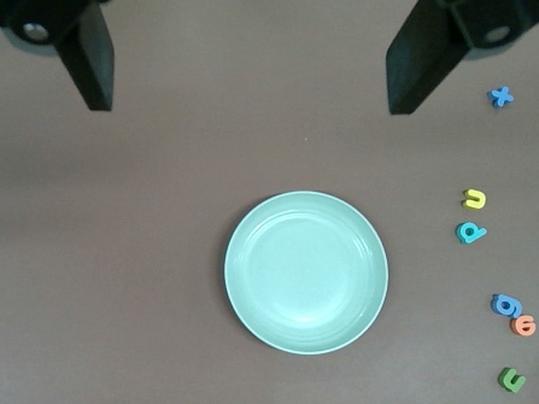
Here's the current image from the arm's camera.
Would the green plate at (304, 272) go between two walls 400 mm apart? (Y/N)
Y.
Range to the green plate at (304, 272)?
Estimated at 582 mm.
